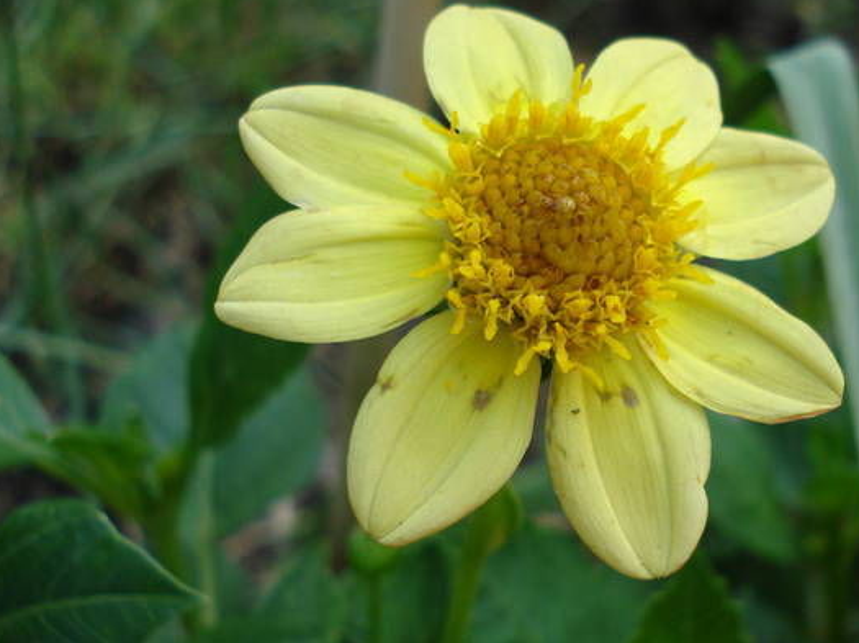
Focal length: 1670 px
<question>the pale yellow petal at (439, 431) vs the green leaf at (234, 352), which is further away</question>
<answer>The green leaf, by depth.</answer>
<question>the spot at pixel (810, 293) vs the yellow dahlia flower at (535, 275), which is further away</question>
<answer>The spot at pixel (810, 293), by depth.</answer>
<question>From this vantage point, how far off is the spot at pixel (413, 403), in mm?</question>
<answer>203 mm.</answer>
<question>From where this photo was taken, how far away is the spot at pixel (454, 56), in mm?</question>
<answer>The spot at pixel (454, 56) sits about 218 mm away.</answer>
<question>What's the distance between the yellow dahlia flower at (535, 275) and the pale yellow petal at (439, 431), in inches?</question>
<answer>Approximately 0.9 in.</answer>
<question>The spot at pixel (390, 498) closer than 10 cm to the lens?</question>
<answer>nope</answer>
